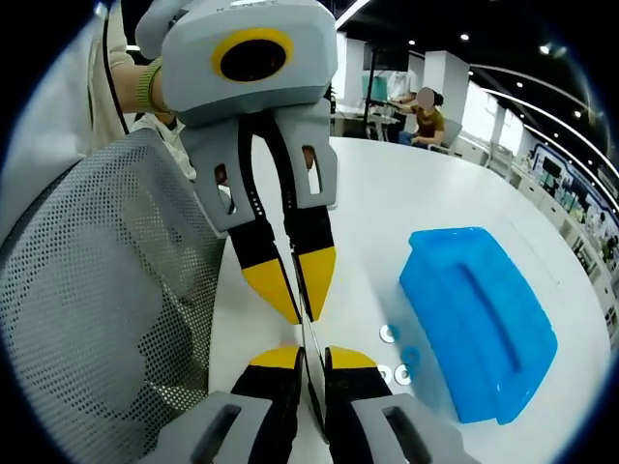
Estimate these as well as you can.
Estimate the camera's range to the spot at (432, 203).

It's about 12.2 inches away.

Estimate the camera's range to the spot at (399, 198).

It's about 12.1 inches away.

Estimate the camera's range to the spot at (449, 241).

It's about 6.4 inches away.

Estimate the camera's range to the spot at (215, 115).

It's about 2.9 inches away.

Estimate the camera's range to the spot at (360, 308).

It's about 6.3 inches away.

